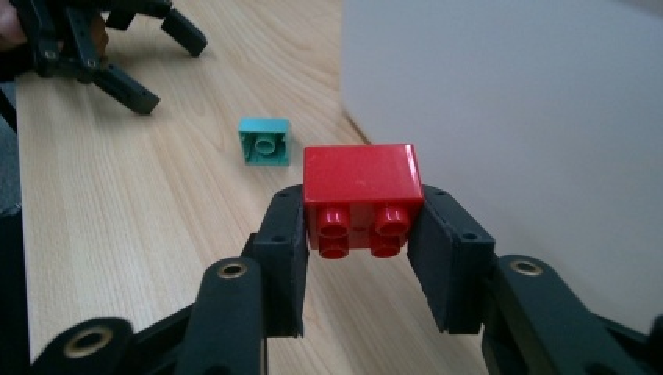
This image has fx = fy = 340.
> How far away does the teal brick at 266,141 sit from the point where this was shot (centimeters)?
Its depth is about 23.6 cm.
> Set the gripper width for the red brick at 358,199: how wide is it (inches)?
The red brick at 358,199: about 1.2 in.
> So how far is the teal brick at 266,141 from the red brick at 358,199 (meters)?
0.159 m or so.
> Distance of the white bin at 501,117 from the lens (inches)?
5.2 in or so.
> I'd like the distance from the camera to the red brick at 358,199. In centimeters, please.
The camera is 8.9 cm from the red brick at 358,199.
